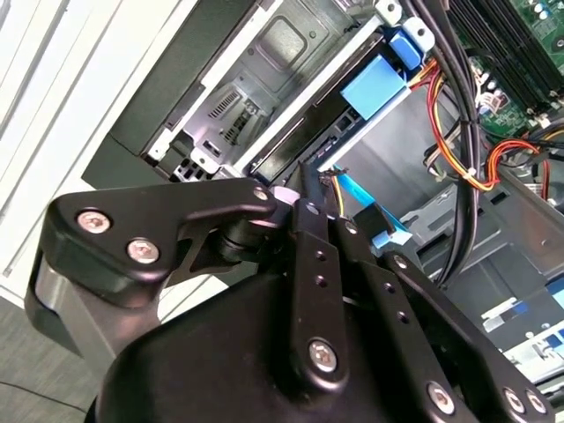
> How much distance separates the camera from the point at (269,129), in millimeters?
193 millimeters
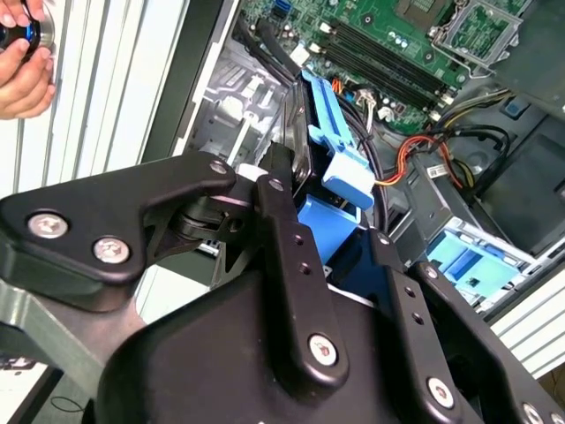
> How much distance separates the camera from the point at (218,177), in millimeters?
102 millimeters
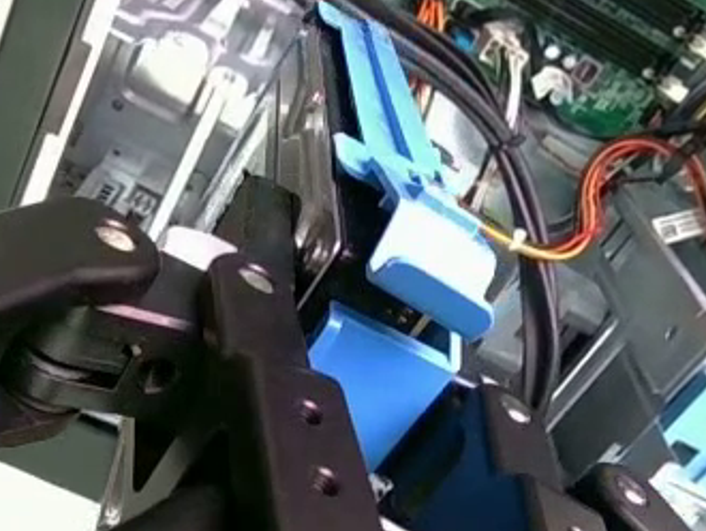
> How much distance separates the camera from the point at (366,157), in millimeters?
159 millimeters
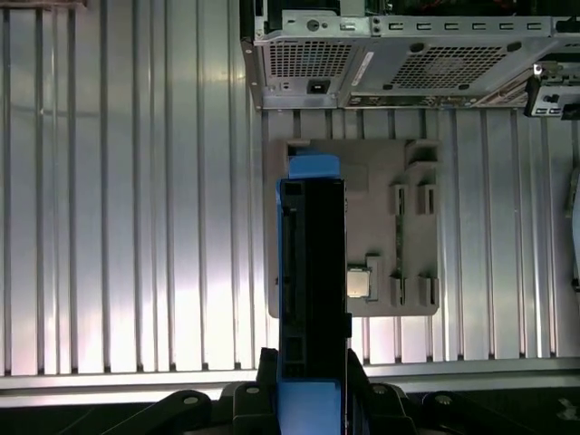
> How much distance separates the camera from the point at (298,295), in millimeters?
126 millimeters
